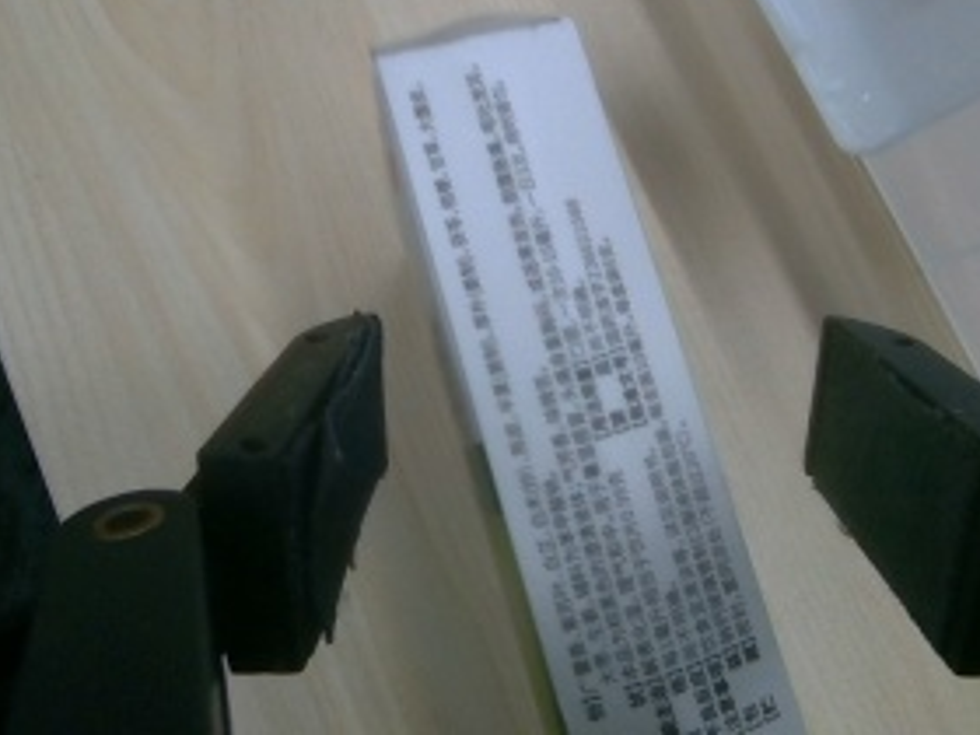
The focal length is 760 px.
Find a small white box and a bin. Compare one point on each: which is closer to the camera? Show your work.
Small white box: pixel (582, 369), depth ≈ 9.2 cm
Bin: pixel (943, 19), depth ≈ 13.4 cm
Comparison: 9.2 < 13.4
Answer: small white box
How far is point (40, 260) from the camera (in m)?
0.175
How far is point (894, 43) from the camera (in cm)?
14.0
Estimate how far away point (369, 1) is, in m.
0.195
